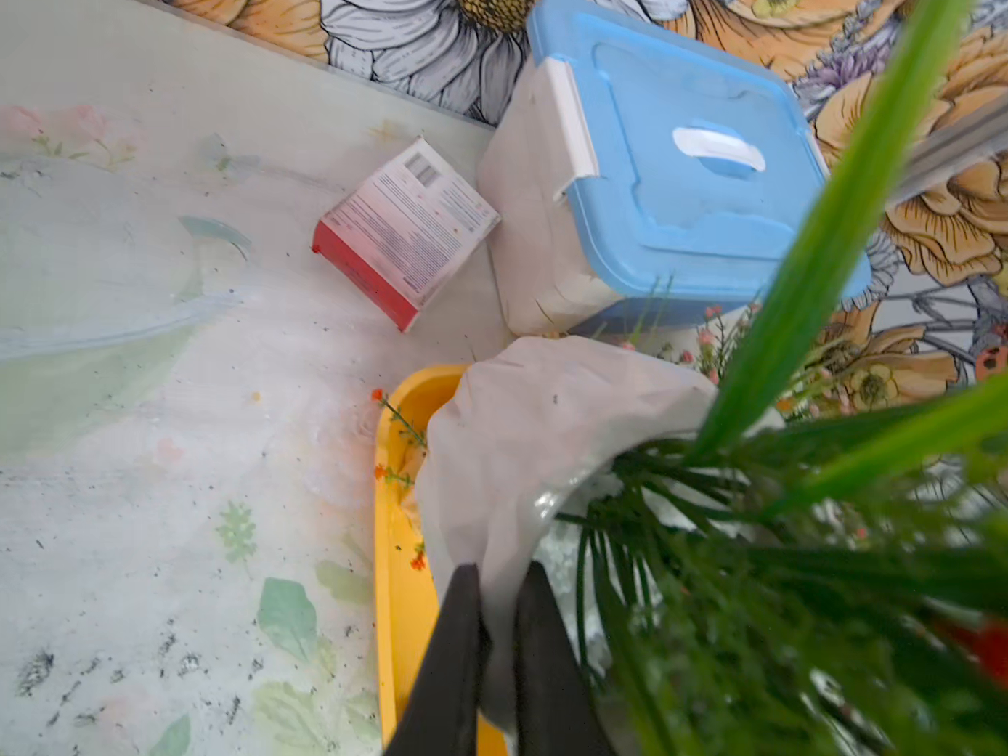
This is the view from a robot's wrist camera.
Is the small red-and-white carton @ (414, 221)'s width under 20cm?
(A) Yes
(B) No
A
